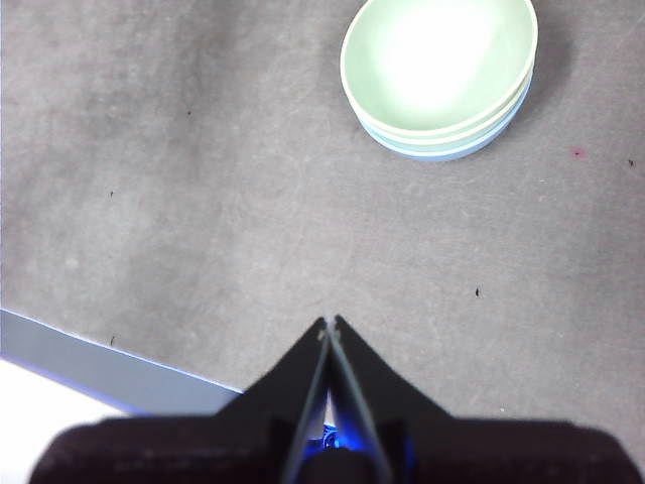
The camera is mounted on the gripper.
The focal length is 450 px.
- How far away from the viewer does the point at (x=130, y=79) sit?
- approx. 529 mm
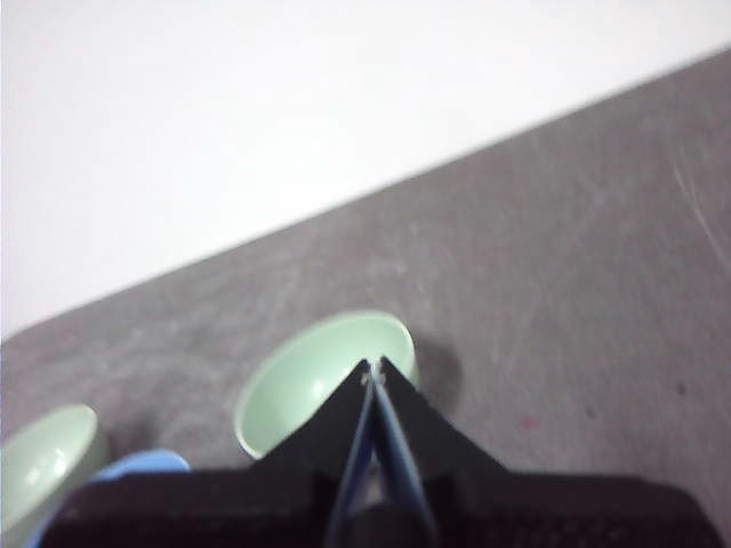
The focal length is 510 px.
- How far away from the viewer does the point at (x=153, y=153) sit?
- approx. 794 mm
